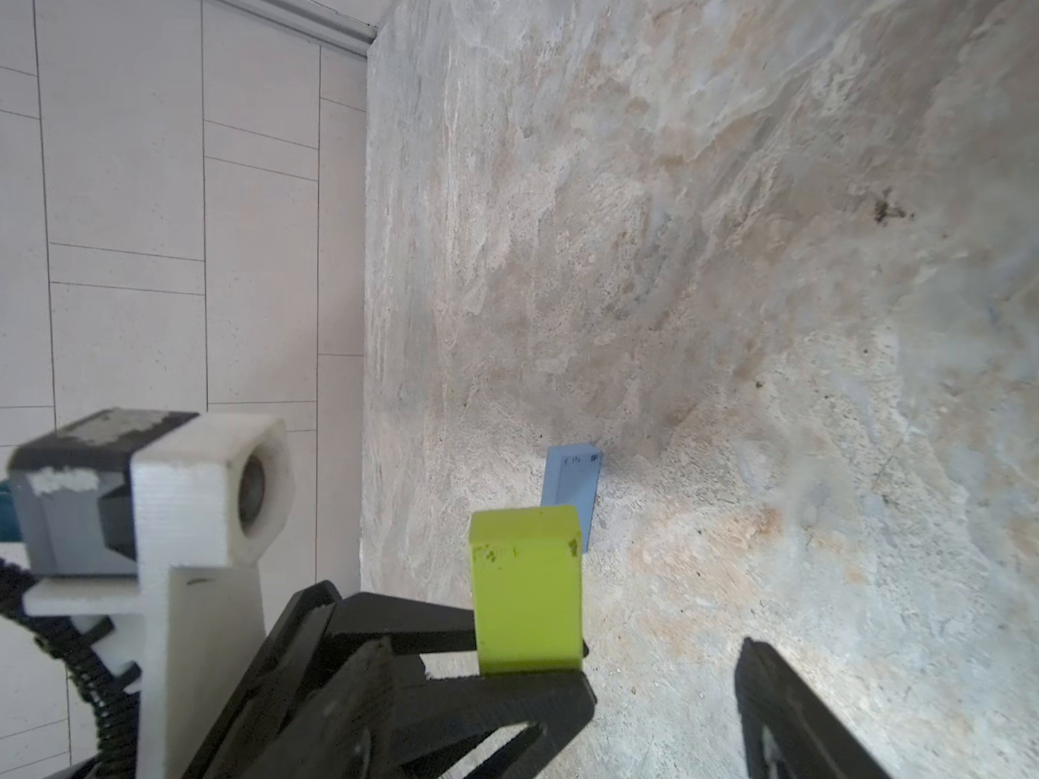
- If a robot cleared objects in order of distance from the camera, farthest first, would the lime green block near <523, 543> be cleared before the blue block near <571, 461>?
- No.
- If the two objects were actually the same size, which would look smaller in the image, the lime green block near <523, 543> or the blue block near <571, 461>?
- The blue block.
